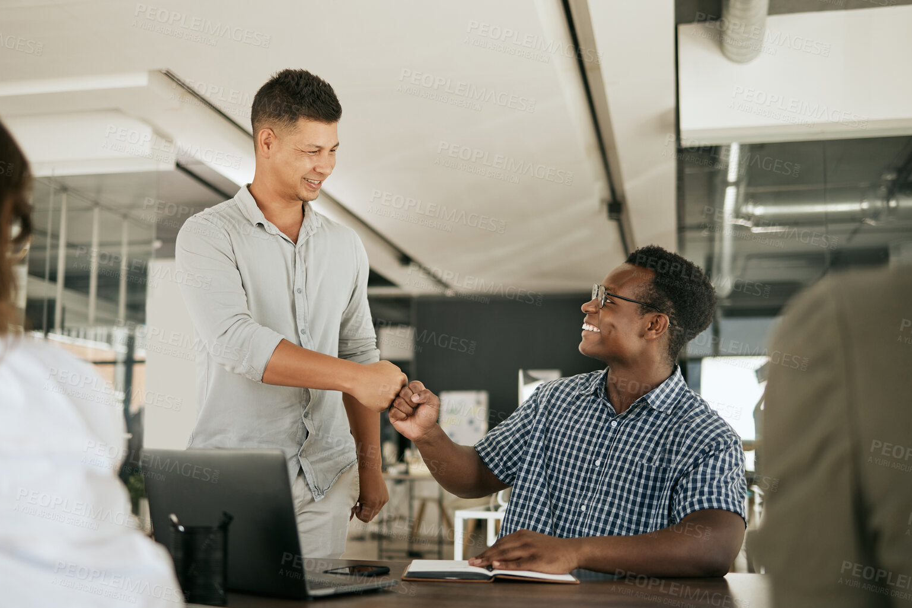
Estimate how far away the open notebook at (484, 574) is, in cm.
150.9
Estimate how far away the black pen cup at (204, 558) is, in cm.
124.5
